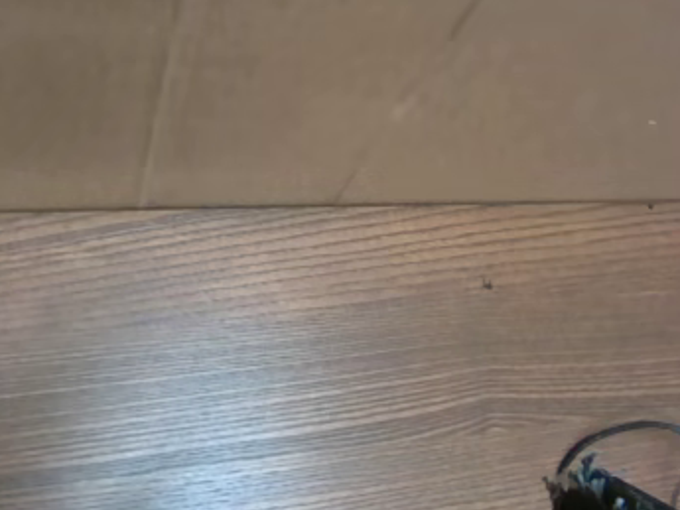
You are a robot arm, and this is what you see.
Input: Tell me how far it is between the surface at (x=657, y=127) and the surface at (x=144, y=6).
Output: 36.4 centimetres
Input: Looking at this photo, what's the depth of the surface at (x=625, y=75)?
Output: 40.5 centimetres
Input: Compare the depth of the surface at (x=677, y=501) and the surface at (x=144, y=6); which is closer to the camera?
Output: the surface at (x=144, y=6)
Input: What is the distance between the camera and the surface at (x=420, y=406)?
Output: 44.5 centimetres
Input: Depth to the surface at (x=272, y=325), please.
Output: 42.9 centimetres
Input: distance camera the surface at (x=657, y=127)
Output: 47.3 centimetres
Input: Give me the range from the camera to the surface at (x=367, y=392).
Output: 43.5 centimetres
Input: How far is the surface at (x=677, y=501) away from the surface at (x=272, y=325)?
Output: 32.2 centimetres
